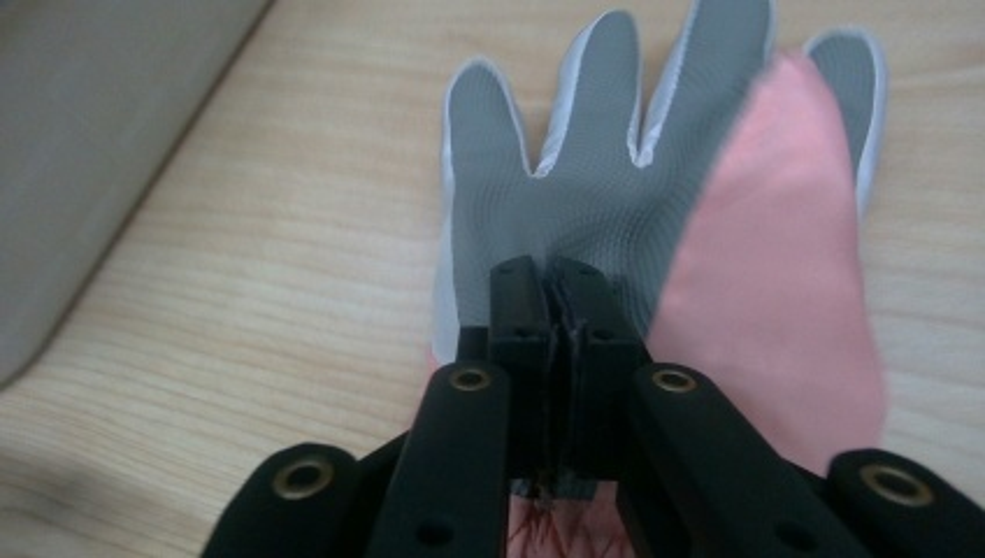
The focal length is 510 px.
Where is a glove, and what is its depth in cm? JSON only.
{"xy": [700, 203], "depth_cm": 13.9}
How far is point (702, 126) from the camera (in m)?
0.146
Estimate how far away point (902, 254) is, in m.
0.135
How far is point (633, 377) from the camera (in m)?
0.074
